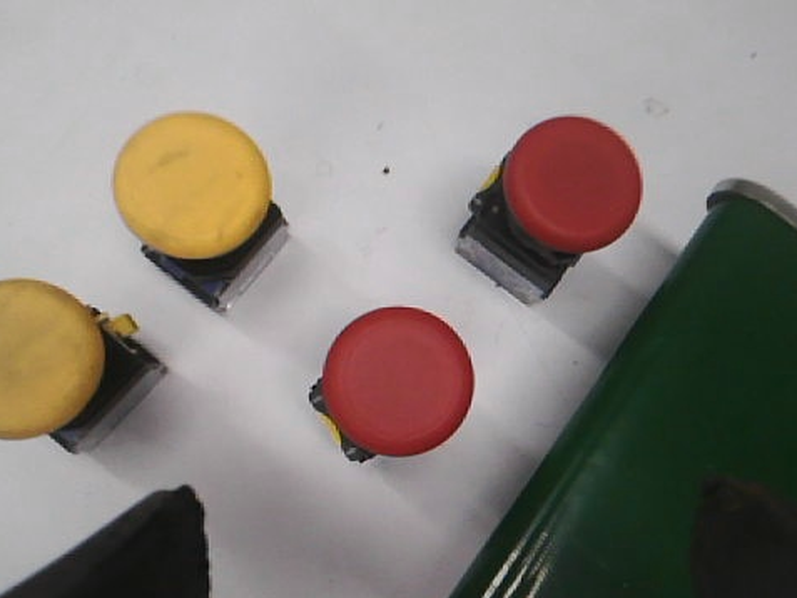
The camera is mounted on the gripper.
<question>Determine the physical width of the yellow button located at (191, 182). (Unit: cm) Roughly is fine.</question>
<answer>approx. 4 cm</answer>
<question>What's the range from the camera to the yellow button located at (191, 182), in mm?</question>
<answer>approx. 206 mm</answer>
